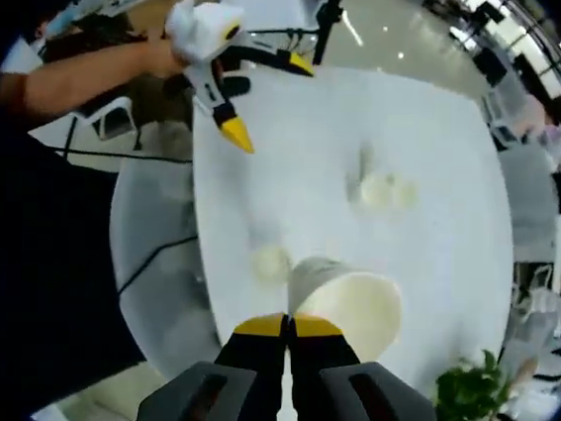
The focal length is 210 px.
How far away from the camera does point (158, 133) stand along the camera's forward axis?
105.8 cm

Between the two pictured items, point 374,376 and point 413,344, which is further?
point 413,344

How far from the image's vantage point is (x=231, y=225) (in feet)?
1.399

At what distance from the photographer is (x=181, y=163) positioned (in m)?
0.427

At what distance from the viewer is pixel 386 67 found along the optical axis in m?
1.648

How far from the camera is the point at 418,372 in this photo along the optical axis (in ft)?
1.277

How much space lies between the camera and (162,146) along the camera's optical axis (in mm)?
1053

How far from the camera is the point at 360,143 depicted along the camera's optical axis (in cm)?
47.2

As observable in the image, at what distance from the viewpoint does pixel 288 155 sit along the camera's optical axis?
456 mm

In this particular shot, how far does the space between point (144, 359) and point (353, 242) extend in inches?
19.23

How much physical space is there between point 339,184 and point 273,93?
287mm

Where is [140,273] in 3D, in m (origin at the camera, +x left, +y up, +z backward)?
(0.248, -0.108, -0.299)

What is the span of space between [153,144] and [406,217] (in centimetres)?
129.2

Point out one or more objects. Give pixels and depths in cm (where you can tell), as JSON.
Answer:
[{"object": "paper cup", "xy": [348, 302]}, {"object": "white table", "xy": [434, 197], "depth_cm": 46.7}, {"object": "single cup", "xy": [269, 263], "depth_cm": 33.3}, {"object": "potted plant", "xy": [469, 397]}]

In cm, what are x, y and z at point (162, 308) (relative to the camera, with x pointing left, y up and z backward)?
(22.8, -18.5, -32.5)

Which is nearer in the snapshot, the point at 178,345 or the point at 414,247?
the point at 178,345

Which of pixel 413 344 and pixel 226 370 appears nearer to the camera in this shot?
pixel 226 370

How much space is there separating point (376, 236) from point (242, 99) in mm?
463
